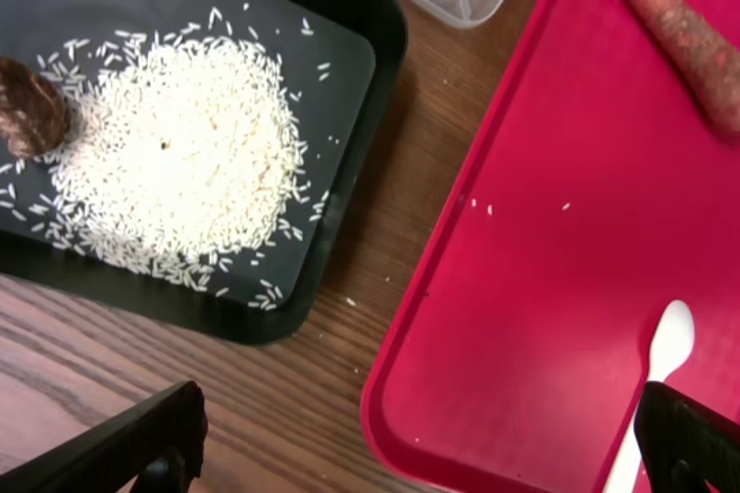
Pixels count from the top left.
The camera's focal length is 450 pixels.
> To place a caption next to the carrot at (735, 91) inside the gap between the carrot at (735, 91) and the gripper, should it sit to the right or left of the carrot at (735, 91)?
left
> Suppose a hand presses on the camera-view right side of the white spoon at (672, 347) and shoves it sideways; will the white spoon at (672, 347) go toward the gripper or away from the gripper?
toward the gripper
> Would the carrot at (735, 91) have to move leftward in the picture to reach its centre?
yes
